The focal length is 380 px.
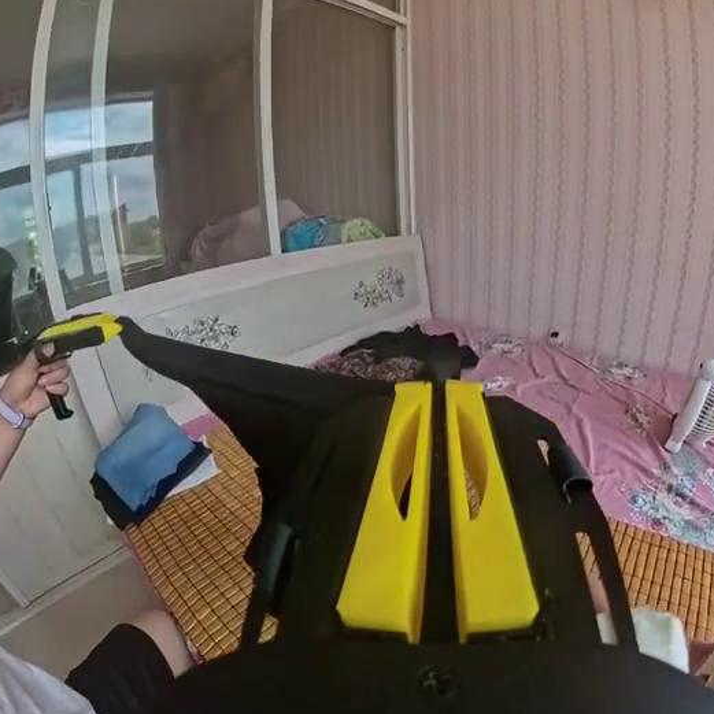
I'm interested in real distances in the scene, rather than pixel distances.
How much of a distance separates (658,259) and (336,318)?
4.767 feet

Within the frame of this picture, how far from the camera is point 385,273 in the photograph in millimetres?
1912

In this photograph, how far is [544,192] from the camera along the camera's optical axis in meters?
1.523

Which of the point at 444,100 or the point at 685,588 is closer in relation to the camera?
the point at 685,588

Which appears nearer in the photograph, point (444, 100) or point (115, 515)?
point (115, 515)

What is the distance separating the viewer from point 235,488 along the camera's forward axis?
3.525 ft

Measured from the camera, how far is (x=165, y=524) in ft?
3.169

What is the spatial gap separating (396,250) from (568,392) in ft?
3.674

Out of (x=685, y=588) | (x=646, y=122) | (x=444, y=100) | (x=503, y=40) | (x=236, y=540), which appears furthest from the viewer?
(x=444, y=100)

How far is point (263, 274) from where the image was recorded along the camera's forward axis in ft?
4.880

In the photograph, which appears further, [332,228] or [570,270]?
[332,228]

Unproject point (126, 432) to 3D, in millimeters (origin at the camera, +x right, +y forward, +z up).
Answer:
(-740, 1116, -221)

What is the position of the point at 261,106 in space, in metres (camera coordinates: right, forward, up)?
(-0.408, 1.315, 0.954)

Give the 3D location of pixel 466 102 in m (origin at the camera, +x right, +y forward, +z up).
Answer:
(0.470, 1.591, 1.249)

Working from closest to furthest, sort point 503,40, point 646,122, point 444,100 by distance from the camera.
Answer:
1. point 646,122
2. point 503,40
3. point 444,100

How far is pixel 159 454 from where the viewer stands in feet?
3.264

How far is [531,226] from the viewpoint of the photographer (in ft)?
5.339

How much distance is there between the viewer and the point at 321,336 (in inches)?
66.43

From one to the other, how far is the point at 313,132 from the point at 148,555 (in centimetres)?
218.7

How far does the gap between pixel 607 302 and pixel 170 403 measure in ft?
6.033

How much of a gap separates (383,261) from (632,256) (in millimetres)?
1181

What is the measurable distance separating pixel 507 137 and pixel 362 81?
84.1 centimetres

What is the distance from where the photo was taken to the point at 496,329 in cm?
193.8
